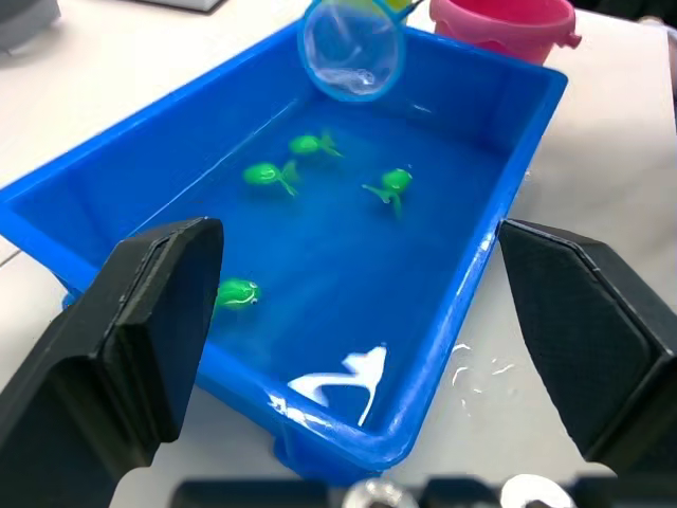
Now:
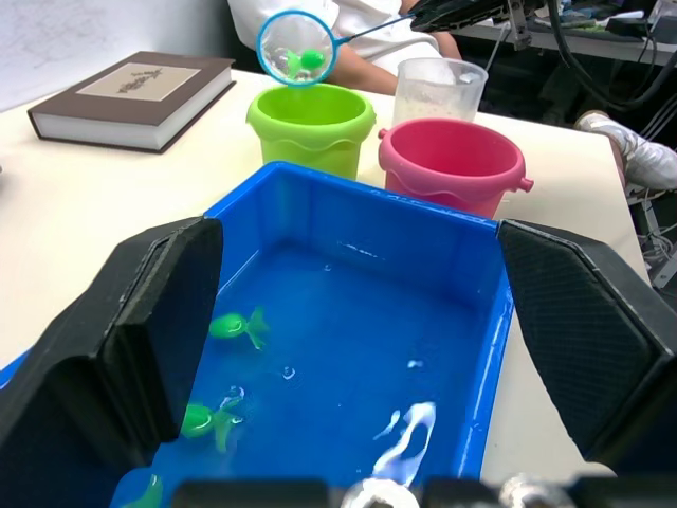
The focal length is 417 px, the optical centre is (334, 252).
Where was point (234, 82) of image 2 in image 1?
out of view
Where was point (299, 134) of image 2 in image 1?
out of view
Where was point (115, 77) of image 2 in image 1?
out of view
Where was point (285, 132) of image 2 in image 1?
out of view
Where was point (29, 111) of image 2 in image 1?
out of view
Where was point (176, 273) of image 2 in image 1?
on the gripper
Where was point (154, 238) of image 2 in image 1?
on the gripper
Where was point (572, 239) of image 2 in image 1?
on the gripper
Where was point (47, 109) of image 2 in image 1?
out of view
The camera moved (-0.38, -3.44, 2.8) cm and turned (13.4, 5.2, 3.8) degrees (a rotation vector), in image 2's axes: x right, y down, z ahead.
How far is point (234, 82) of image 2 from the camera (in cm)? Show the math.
Same point in image 1: out of view, so can't triangulate
Depth by eye ≈ 67.7 cm
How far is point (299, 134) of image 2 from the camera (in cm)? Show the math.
Same point in image 1: out of view, so can't triangulate
Depth by eye ≈ 32.4 cm
